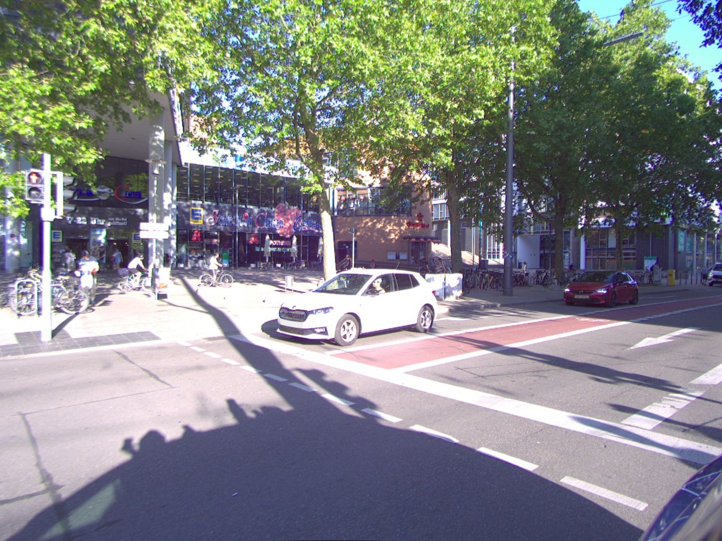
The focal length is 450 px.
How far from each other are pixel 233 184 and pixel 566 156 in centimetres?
2940

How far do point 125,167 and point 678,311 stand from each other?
147ft

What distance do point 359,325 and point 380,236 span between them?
138 ft

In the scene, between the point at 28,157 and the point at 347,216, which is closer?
the point at 28,157

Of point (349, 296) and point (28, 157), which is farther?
point (28, 157)

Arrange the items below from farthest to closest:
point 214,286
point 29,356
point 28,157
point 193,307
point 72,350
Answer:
1. point 214,286
2. point 193,307
3. point 28,157
4. point 72,350
5. point 29,356

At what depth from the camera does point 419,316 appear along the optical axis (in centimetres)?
1039

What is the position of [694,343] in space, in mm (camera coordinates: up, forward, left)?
(-1341, 9019, -6387)

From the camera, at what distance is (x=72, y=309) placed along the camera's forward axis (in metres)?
12.5

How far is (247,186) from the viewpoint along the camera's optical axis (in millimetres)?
44736

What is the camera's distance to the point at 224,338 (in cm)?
923

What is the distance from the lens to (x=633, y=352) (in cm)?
797

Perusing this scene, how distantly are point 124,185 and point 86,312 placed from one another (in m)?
25.6

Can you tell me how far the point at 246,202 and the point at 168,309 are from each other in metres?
33.3

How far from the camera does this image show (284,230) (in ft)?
157

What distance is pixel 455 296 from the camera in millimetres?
18530

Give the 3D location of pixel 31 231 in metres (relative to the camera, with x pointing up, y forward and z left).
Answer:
(2.88, 32.97, 25.34)

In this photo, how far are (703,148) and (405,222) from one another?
2631 centimetres

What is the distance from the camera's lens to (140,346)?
27.0 feet

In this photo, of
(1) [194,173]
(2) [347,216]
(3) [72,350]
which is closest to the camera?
(3) [72,350]

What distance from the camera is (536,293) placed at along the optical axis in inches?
853

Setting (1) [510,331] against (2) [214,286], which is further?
(2) [214,286]

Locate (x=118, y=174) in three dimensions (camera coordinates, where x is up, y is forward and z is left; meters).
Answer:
(8.89, 41.51, 23.29)
